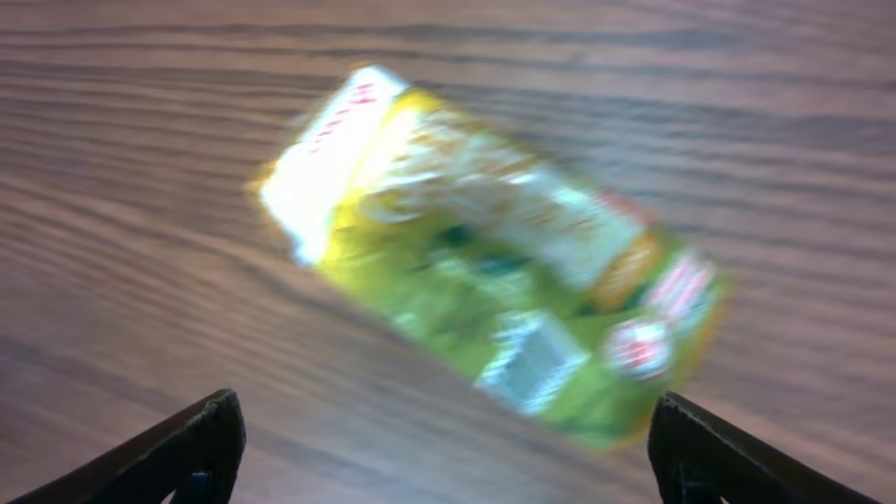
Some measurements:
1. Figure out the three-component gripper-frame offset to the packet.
Right 0.8 inches / up 0.5 inches / forward 1.6 inches.
